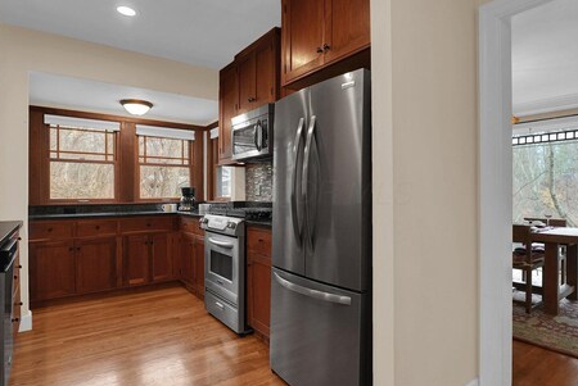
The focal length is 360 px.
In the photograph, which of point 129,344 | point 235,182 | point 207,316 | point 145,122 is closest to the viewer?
point 129,344

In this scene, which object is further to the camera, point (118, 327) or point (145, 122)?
point (145, 122)

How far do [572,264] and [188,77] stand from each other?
186 inches

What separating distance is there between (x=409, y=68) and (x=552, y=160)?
506 cm

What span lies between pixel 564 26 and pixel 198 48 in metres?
3.29

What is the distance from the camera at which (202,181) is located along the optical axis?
20.2 ft

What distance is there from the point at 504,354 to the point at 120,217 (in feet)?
13.6

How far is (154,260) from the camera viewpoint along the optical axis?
4.67 meters

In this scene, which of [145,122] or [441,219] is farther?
[145,122]

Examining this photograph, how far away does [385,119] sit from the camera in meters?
1.56

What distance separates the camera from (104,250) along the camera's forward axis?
4413mm

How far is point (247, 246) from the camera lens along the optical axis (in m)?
2.94

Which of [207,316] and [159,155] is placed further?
[159,155]

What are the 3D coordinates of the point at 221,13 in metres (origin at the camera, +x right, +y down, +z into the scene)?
(-0.52, -1.43, 2.95)

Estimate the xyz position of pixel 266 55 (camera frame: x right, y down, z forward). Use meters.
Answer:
(-0.18, -1.23, 3.27)

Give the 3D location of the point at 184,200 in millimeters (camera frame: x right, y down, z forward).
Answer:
(-1485, 112, 5466)

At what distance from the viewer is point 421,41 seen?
1.65m

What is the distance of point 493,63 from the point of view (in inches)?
72.0

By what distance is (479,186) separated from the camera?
1.90 meters

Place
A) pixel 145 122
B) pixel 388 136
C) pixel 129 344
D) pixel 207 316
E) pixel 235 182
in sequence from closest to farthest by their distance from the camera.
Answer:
pixel 388 136 → pixel 129 344 → pixel 207 316 → pixel 235 182 → pixel 145 122

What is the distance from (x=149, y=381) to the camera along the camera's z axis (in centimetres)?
236

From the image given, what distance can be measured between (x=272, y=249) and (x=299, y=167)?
2.00ft

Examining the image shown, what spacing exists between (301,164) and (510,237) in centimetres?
126
